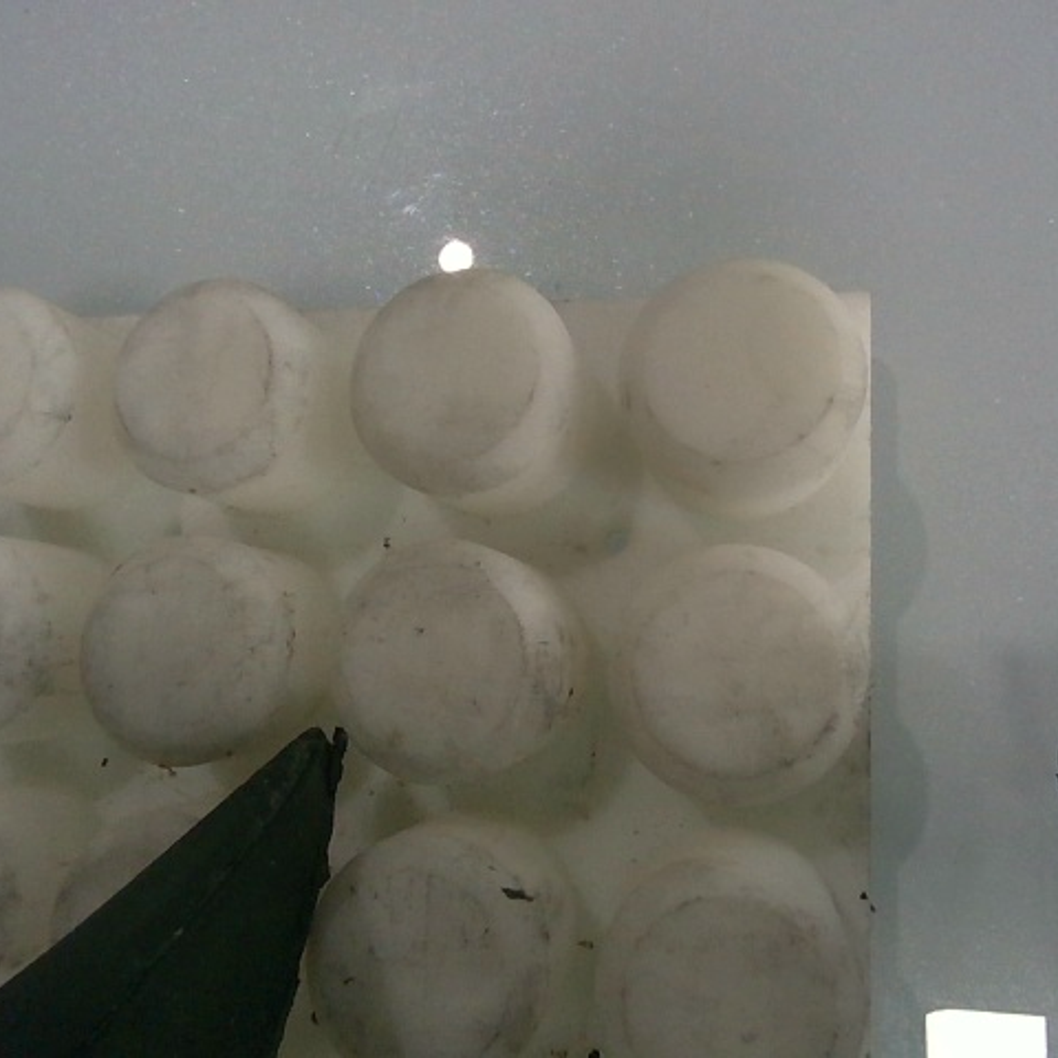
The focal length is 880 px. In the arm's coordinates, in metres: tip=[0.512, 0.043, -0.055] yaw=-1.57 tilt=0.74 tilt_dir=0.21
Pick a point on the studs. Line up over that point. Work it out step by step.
Studs: pixel (459, 653)
Going straight down, the gripper lands at: (656, 736)
Gap right in the picture ≈ -0.019 m
Gap up in the picture ≈ 0.009 m
Picture right, in the arm's axes = (cos(yaw), sin(yaw)) = (cos(-1.57), sin(-1.57)) = (0.001, -1.000)
Picture up, in the arm's axes = (-sin(yaw), cos(yaw)) = (1.000, 0.001)
Move = gap right * picture right + gap up * picture up = -0.019 * (0.001, -1.000) + 0.009 * (1.000, 0.001) = (0.009, 0.019) m
Target = tip + move = (0.512, 0.043) + (0.009, 0.019) = (0.521, 0.062) m
Distance to move = sqrt(0.009^2 + 0.019^2) = 0.021 m
Lined up already (within 0.02 m)? 0.021 >= 0.02, so no
